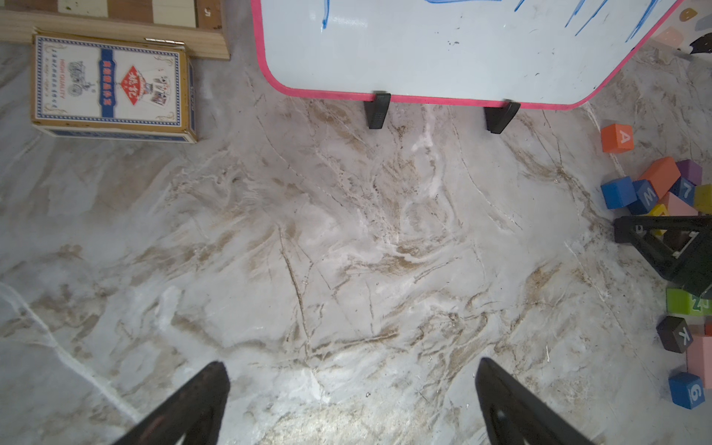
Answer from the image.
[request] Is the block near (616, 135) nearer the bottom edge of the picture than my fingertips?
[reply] No.
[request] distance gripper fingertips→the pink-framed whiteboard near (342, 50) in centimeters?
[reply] Approx. 19 cm.
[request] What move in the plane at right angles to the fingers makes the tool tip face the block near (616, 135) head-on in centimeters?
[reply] Right: 32 cm, then up: 5 cm.
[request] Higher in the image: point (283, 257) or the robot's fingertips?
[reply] Point (283, 257).
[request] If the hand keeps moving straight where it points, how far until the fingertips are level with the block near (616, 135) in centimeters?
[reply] Approx. 25 cm.
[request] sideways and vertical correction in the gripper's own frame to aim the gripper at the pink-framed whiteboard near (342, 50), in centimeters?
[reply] Left: 1 cm, then up: 12 cm.
